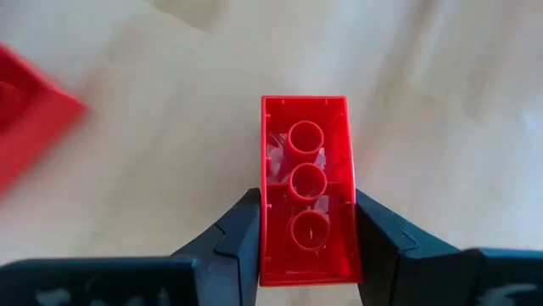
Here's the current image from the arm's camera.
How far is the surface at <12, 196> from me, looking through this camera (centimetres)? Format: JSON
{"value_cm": 11.3}
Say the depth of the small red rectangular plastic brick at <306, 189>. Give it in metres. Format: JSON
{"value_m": 0.095}
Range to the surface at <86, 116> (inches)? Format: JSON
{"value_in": 4.7}
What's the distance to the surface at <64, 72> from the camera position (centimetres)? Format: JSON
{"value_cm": 12.4}
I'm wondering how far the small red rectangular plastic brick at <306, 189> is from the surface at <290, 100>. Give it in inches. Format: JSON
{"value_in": 1.3}
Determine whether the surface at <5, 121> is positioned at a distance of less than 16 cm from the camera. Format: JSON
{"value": true}
